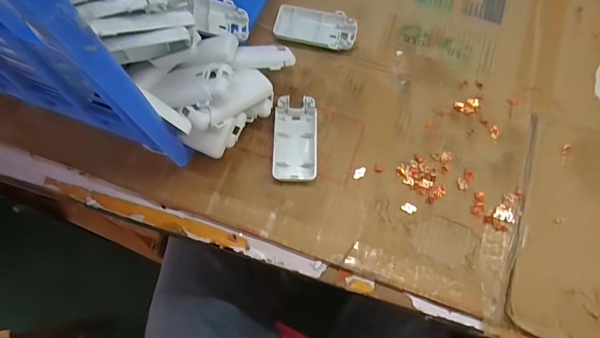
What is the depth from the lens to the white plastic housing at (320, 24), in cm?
45.5
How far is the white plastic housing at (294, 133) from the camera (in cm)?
41.1
